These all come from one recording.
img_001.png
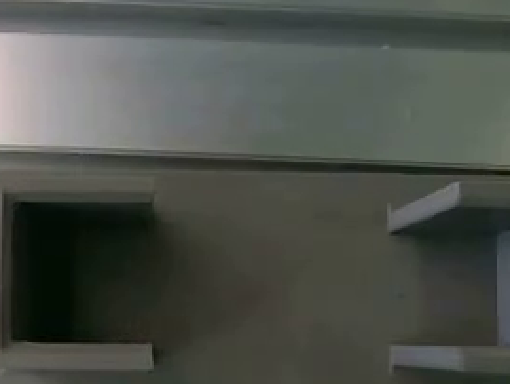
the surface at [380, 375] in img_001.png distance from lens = 19cm
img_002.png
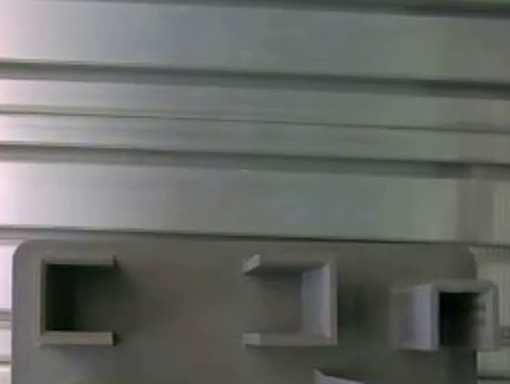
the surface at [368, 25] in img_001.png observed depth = 21cm
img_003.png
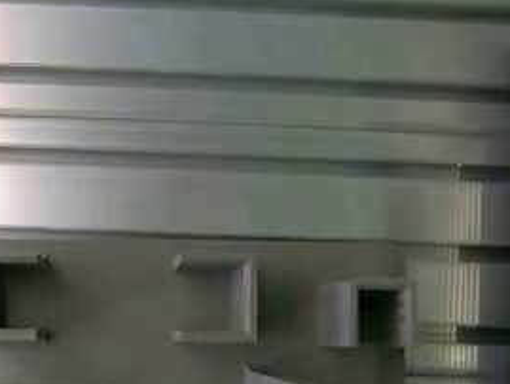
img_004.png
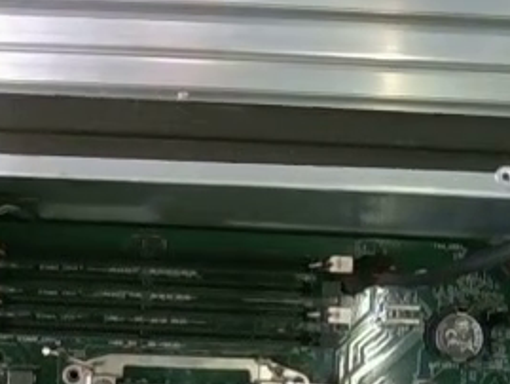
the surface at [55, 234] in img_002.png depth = 35cm
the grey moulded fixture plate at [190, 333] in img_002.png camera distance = 34cm
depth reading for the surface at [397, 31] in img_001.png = 21cm
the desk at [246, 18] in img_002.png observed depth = 38cm
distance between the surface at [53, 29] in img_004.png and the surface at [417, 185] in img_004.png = 22cm
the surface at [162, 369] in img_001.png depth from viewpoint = 18cm
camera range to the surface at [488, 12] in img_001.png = 22cm
